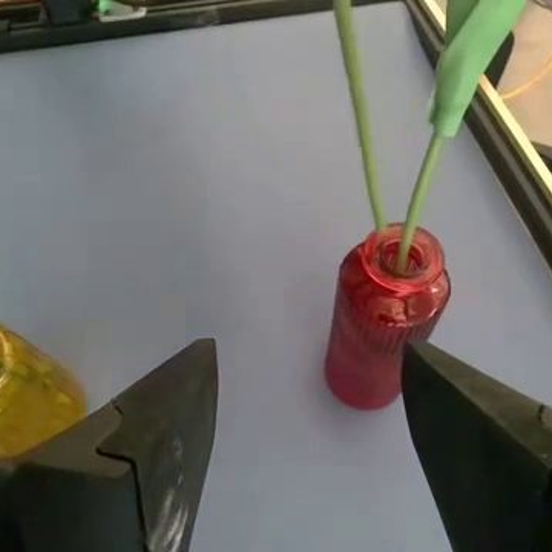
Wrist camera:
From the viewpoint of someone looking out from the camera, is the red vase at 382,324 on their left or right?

Right

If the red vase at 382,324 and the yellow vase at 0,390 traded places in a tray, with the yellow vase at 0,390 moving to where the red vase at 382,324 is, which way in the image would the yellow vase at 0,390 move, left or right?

Right

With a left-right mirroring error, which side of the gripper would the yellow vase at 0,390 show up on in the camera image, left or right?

Right

